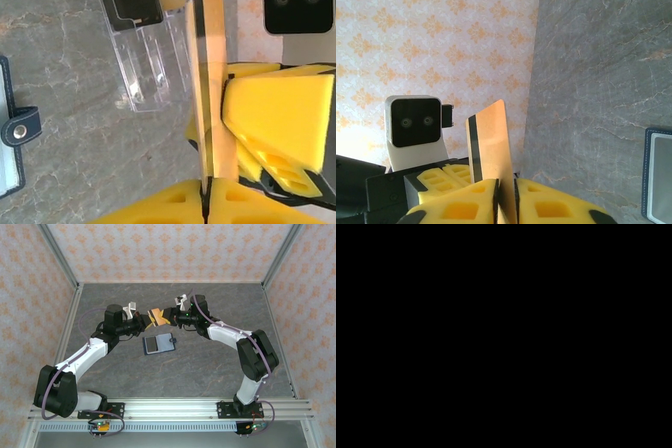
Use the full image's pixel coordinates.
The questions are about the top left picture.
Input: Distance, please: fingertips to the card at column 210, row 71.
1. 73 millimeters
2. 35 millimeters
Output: 2. 35 millimeters
